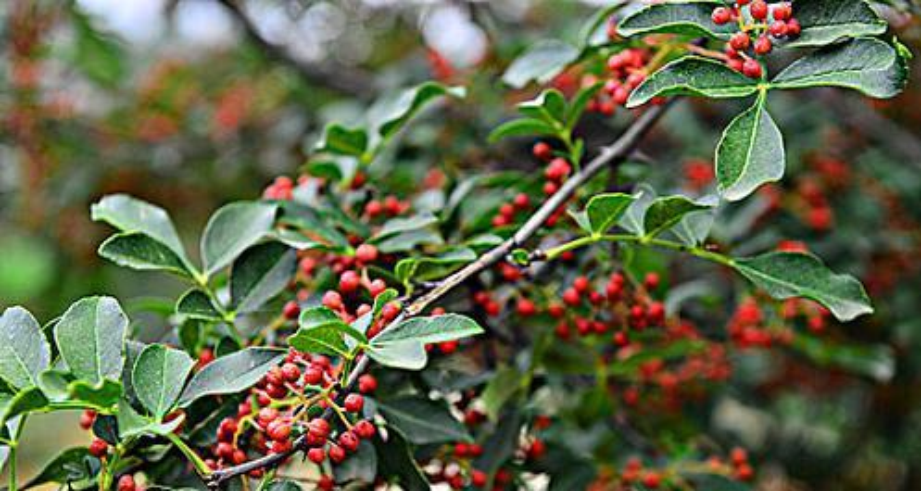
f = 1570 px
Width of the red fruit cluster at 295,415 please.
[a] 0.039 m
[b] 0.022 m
a

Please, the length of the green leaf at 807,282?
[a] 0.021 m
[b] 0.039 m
b

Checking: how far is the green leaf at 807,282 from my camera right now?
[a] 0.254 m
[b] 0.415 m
b

